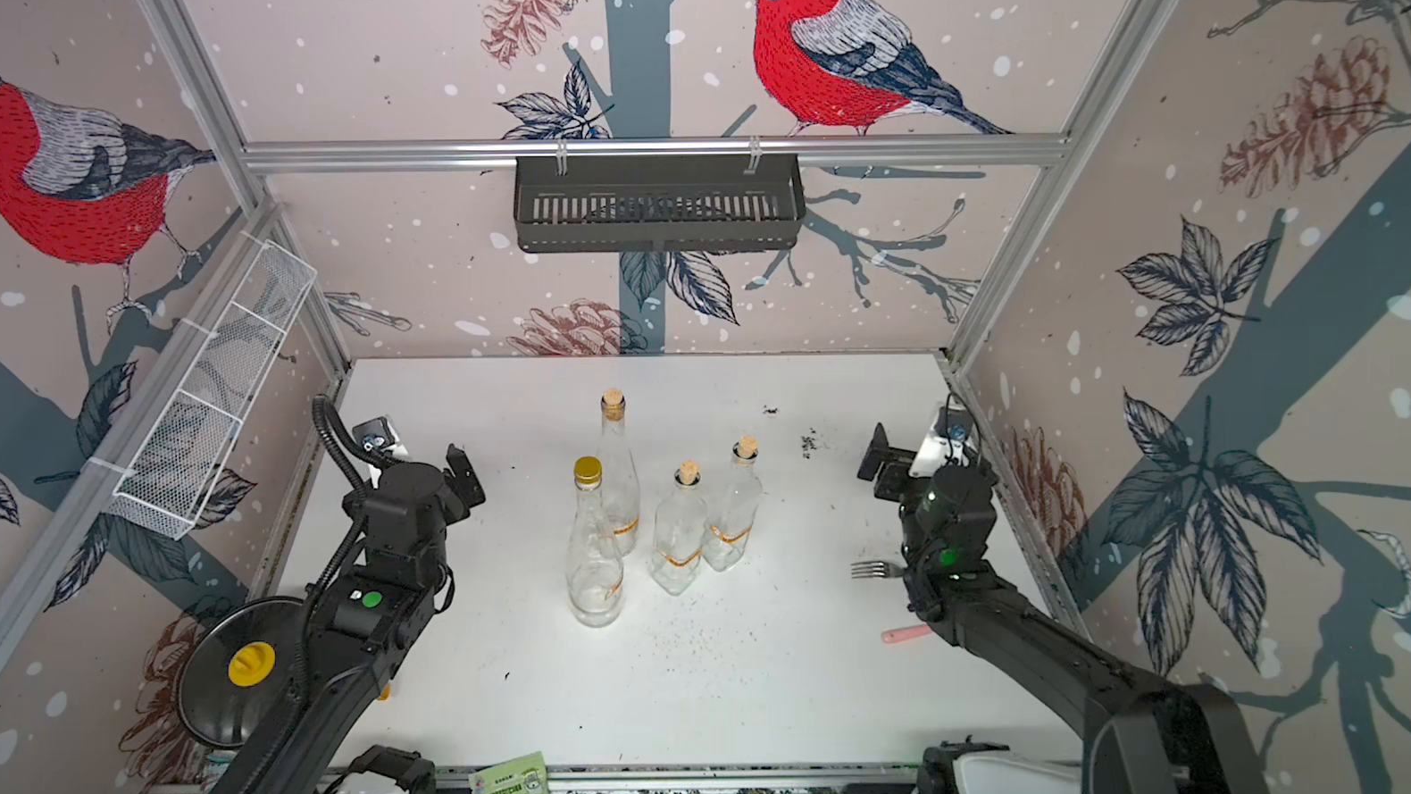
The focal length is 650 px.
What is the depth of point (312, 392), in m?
1.205
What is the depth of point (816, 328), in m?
1.218
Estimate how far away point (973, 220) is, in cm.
105.3
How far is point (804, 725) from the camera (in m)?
0.825
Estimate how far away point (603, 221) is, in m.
1.068
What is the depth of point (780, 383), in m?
1.217
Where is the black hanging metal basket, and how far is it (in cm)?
(563, 204), 95.2 cm
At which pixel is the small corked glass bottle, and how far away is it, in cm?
(676, 558), 85.0 cm
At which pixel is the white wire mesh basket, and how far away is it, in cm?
(162, 493), 72.8 cm
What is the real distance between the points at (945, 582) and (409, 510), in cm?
53.4
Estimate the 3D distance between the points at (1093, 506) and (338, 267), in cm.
120.6
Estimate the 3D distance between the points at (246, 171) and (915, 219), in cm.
103.2
